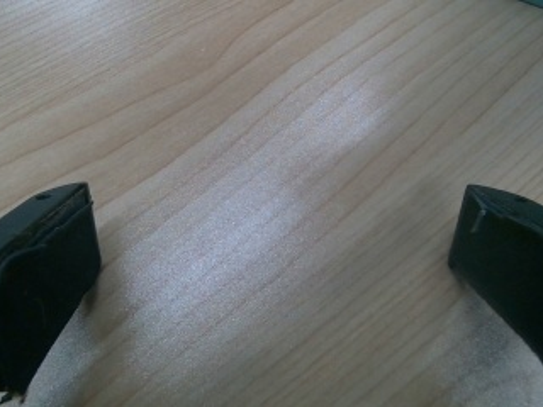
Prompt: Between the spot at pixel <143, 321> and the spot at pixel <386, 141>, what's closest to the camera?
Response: The spot at pixel <143, 321>.

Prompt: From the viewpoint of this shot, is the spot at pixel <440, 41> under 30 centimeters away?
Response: Yes.

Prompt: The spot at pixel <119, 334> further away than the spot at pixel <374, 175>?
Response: No.

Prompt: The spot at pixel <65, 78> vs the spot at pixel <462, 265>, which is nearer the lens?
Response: The spot at pixel <462, 265>.

